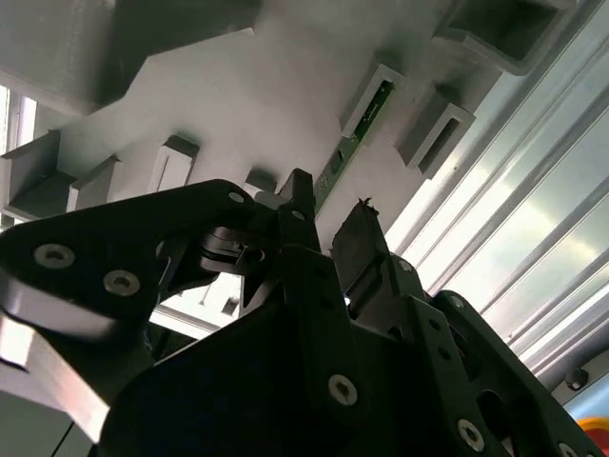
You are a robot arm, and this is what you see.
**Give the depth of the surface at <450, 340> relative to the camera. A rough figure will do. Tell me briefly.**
The surface at <450, 340> sits about 9 centimeters away.

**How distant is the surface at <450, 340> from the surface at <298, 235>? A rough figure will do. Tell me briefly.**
Straight line: 5 centimeters.

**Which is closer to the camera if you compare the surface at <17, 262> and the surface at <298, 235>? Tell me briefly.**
Going with the surface at <17, 262>.

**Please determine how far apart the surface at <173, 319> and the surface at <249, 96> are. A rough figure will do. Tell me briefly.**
It's about 18 centimeters.

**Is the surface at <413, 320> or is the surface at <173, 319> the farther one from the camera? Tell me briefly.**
The surface at <173, 319> is deeper.

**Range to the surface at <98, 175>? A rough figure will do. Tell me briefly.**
20 centimeters, roughly.

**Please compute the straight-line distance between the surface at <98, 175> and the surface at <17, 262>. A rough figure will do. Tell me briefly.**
15 centimeters

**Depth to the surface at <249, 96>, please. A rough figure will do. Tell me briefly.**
About 19 centimeters.

